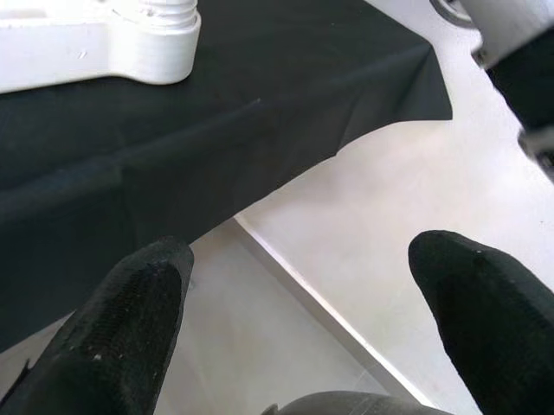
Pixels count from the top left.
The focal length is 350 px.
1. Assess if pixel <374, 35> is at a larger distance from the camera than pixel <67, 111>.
Yes.
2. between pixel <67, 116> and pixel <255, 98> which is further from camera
Pixel <255, 98>.
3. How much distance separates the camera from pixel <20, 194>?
Approximately 18.9 centimeters.
